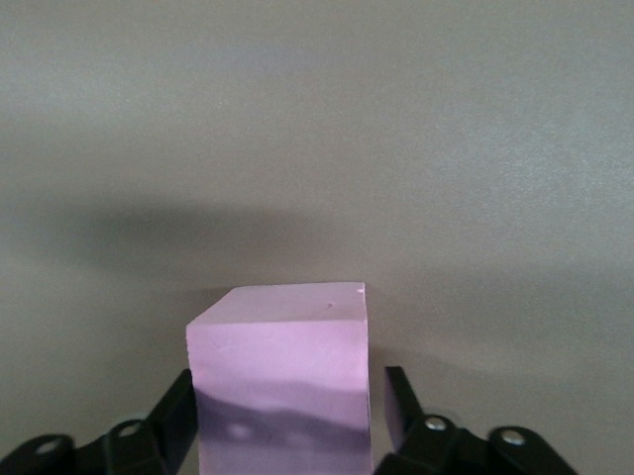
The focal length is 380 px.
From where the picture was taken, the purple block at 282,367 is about 130 mm away.
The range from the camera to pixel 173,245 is 190 mm.
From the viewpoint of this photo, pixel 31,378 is 207 mm away.
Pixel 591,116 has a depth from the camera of 164 mm.
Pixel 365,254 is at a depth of 182 mm.
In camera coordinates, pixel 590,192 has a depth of 168 mm.
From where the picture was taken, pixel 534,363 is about 179 mm away.
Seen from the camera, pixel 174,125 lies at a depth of 184 mm.
